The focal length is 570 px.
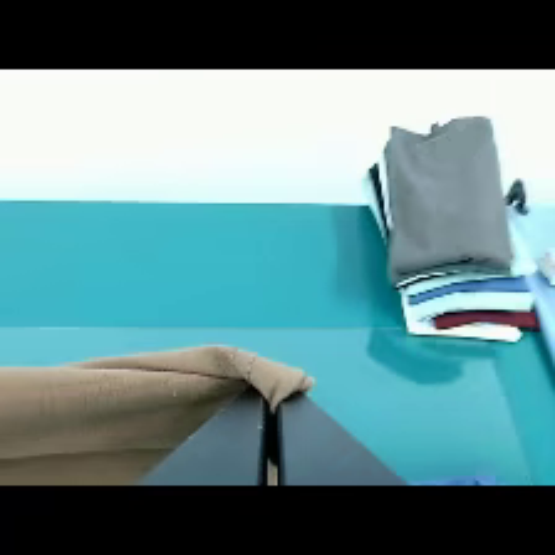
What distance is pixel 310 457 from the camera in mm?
115

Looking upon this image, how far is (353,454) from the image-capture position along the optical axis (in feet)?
0.377

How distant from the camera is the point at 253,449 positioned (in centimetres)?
11.9

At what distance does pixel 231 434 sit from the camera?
126 mm

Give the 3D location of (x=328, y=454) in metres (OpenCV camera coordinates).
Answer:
(0.018, 0.030, 0.115)

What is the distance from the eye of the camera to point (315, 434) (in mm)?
127

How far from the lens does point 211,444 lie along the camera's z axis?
121 millimetres

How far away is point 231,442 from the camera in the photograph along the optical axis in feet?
0.398

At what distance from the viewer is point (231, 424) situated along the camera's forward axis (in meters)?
0.134

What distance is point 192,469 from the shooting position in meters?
0.108
